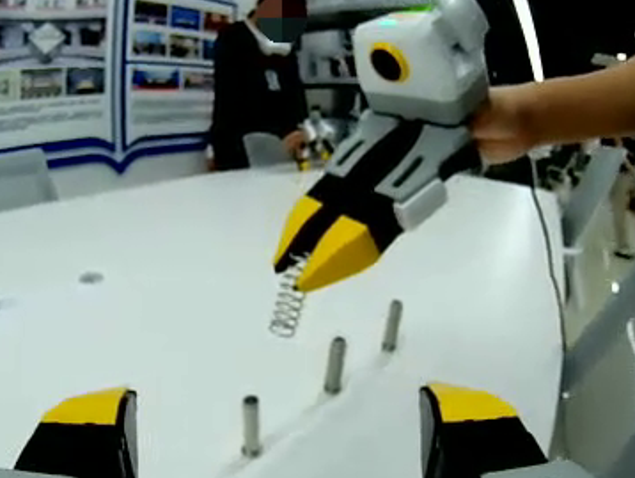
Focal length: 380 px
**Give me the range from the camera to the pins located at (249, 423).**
Around 23.7 cm.

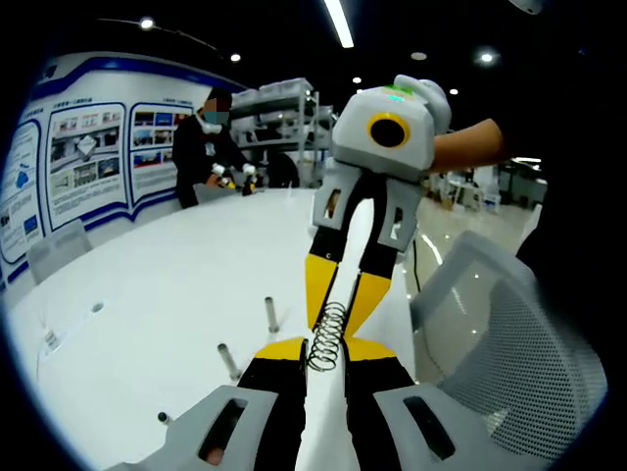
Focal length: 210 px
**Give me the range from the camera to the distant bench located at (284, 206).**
Around 104.2 cm.

